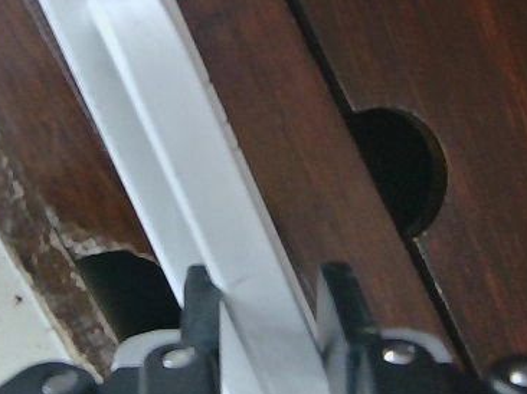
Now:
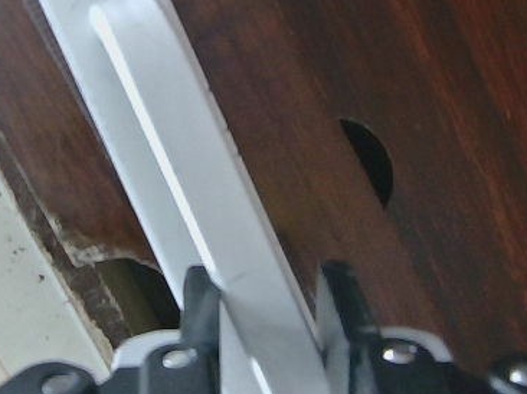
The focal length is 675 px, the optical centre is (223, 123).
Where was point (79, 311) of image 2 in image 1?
[67, 342]
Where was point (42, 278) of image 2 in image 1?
[19, 300]
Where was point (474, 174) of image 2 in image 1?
out of view
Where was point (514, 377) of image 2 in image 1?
on the gripper
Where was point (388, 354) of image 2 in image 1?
on the gripper
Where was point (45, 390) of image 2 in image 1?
on the gripper
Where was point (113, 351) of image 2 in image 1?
hidden
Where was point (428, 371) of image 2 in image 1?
on the gripper
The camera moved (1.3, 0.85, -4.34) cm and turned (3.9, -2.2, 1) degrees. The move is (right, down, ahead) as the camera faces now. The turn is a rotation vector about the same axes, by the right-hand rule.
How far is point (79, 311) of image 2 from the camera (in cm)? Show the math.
In image 1: (67, 342)
Lens distortion: small
Corrected for the turn = (67, 342) rotated by (-3.9, 2.2, -1) degrees = (95, 395)
Disparity in y = 395 - 311 = 84 px
Pixels from centre = 395 - 123 = 272 px
Depth = (focal length · move down - pixels from centre · move ahead) / disparity = (675 · 0.85 - 272 · (-4.34)) / 84 = (573.75 - (-1180.48)) / 84 = 1754.23 / 84 = 20.9 cm
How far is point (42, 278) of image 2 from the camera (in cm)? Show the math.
In image 1: (19, 300)
Lens distortion: small
Corrected for the turn = (19, 300) rotated by (-3.9, 2.2, -1) degrees = (47, 351)
Disparity in y = 351 - 278 = 73 px
Pixels from centre = 351 - 123 = 228 px
Depth = (focal length · move down - pixels from centre · move ahead) / disparity = (675 · 0.85 - 228 · (-4.34)) / 73 = (573.75 - (-989.52)) / 73 = 1563.27 / 73 = 21.4 cm
